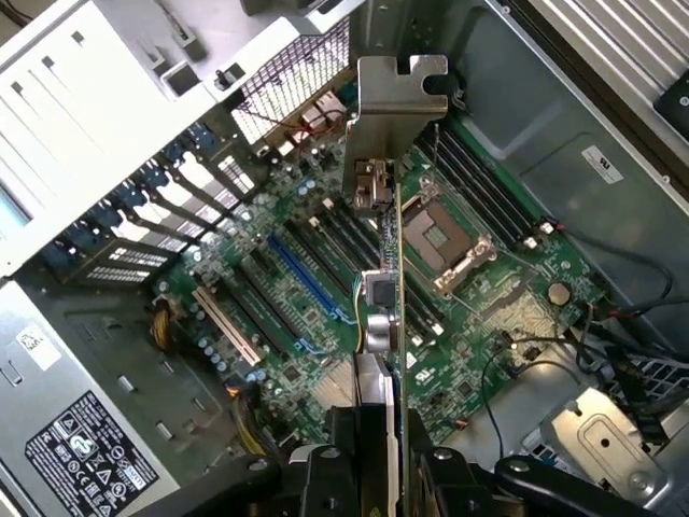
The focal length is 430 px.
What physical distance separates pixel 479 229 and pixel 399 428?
1.010ft

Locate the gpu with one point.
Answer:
(388,269)

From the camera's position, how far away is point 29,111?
0.429 meters

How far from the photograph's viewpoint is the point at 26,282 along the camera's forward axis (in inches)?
9.92

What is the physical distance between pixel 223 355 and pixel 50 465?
16.3 cm

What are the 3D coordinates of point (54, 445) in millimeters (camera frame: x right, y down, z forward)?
(-163, 102, 236)

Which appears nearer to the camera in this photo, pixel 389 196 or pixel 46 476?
pixel 389 196

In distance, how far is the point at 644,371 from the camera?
1.180ft

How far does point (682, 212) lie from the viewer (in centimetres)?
24.7

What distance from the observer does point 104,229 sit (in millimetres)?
283

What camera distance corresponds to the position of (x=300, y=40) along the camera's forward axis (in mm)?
262

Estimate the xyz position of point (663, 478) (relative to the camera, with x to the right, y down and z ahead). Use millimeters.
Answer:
(226, 152, 296)

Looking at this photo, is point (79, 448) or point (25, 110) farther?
point (25, 110)

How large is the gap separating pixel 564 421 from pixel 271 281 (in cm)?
26.1

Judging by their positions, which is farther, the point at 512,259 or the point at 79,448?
the point at 512,259

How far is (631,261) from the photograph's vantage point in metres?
0.335

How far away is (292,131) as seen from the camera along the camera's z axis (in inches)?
15.19

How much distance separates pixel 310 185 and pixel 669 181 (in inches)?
10.40
